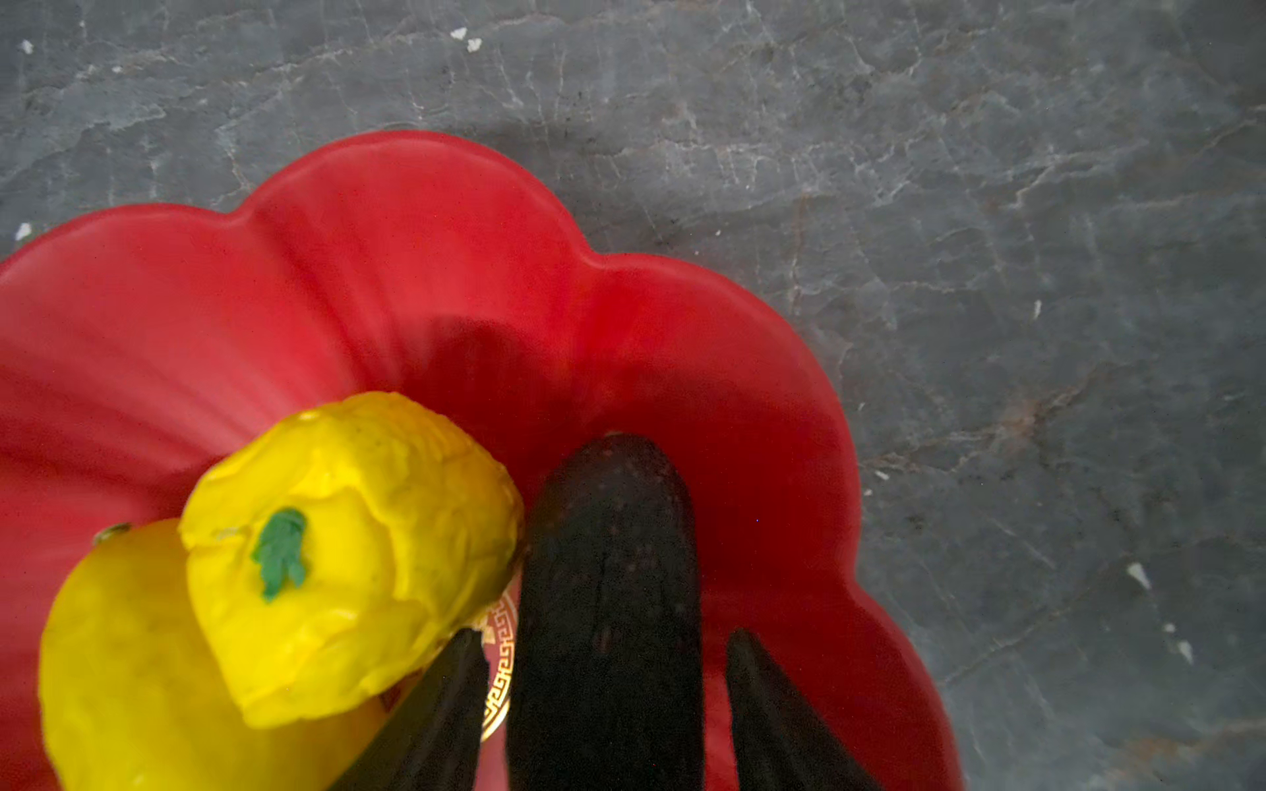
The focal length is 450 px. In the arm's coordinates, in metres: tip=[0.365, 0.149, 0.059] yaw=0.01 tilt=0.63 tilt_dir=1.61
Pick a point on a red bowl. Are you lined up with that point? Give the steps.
Red bowl: at (402, 267)
Spot straight below the gripper: (610, 645)
Offset right in the picture: about -0.057 m
Offset up in the picture: about 0.085 m
Picture right, in the arm's axes = (cos(yaw), sin(yaw)) = (cos(0.01), sin(0.01)) = (1.000, 0.010)
Picture up, in the arm's axes = (-sin(yaw), cos(yaw)) = (-0.010, 1.000)
Move = offset right * picture right + offset up * picture up = -0.057 * (1.000, 0.010) + 0.085 * (-0.010, 1.000) = (-0.058, 0.084) m
New position = tip + move = (0.365, 0.149) + (-0.058, 0.084) = (0.307, 0.233) m
Length of the move = sqrt((-0.058)^2 + 0.084^2) = 0.102 m
Lined up (within 0.02 m)? 0.102 >= 0.02, so no
